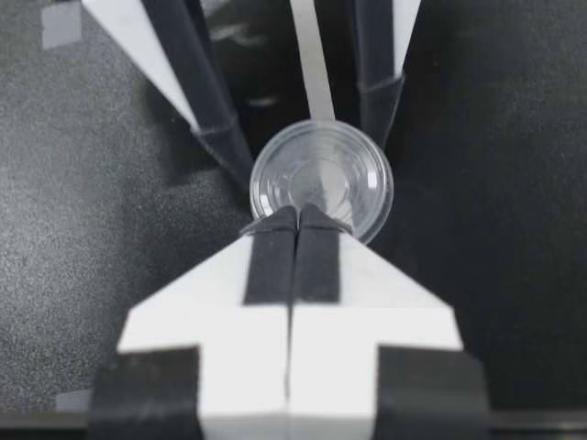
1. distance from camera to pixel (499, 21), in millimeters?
About 220mm.
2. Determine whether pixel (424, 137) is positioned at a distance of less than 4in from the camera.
No.
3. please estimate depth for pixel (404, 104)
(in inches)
About 8.6in.
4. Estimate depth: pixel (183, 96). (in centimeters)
About 16.2cm.
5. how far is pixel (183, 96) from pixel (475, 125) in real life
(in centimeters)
About 10.9cm.
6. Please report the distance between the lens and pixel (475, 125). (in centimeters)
About 21.2cm.
